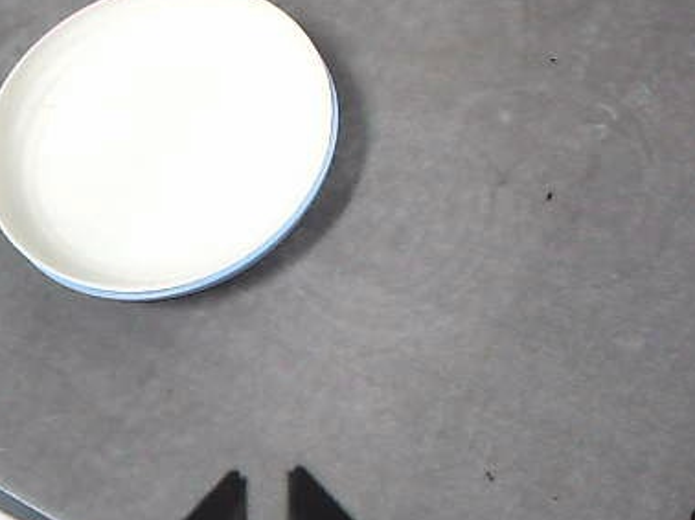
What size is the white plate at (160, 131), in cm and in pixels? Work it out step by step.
True size ≈ 19.9 cm
Opposite edges: (34, 264), (284, 15)
Size in the image = √((284 − 34)² + (264 − 15)²) = 353 px
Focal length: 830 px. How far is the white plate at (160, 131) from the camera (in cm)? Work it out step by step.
Distance = focal length × true size ÷ size in the image = 830 × 19.9 ÷ 353 = 46.8 cm
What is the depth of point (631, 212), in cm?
40.6
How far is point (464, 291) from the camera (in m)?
0.41
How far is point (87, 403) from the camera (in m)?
0.43
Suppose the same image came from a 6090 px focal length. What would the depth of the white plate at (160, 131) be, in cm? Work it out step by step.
Distance = focal length × true size ÷ size in the image = 6090 × 19.9 ÷ 353 = 343.3 cm
